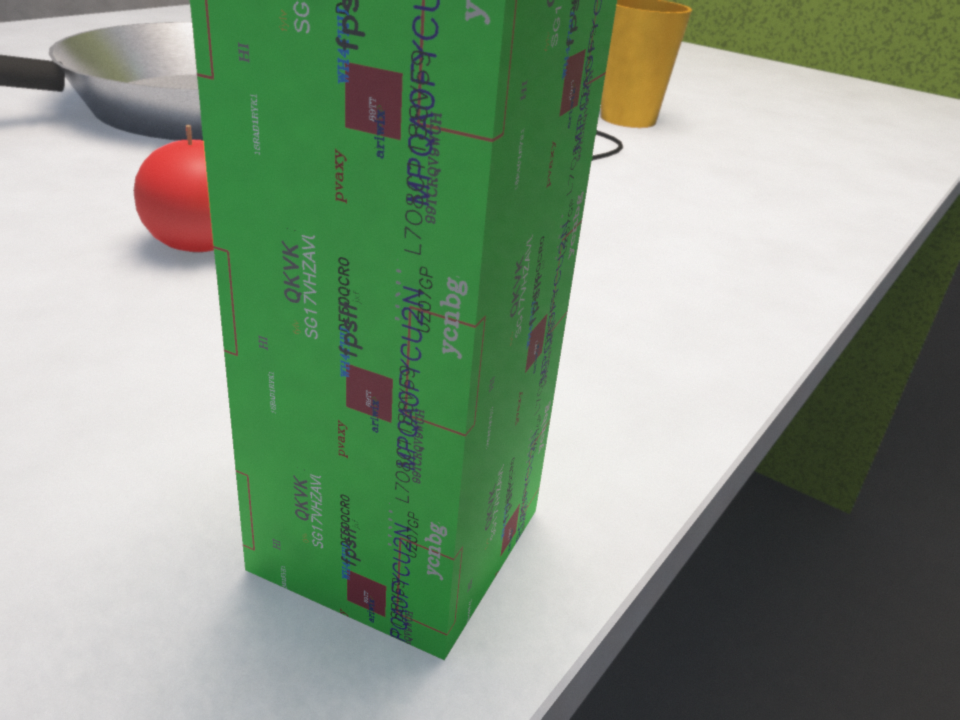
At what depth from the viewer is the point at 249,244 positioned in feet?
0.664

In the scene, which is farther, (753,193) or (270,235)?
(753,193)

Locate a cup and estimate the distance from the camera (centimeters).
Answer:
[641,60], 71.5 centimeters

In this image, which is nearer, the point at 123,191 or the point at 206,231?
the point at 206,231

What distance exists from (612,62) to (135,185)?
1.487 feet

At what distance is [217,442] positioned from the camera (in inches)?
12.79

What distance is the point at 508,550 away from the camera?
28.2 cm

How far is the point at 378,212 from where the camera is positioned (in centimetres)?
18.2

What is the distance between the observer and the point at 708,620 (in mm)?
1063

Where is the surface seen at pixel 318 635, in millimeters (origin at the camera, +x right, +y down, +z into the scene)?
(-49, 84, 251)

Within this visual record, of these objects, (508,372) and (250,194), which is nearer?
(250,194)

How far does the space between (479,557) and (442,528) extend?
0.034 meters

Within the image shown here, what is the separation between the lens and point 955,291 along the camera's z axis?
6.558 feet

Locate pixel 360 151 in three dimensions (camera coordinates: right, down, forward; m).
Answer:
(-0.026, -0.045, 0.177)

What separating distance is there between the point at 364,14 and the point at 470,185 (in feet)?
0.128

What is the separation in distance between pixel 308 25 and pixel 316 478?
0.398 feet

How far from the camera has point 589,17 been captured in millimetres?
195

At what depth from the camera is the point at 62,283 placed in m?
0.422
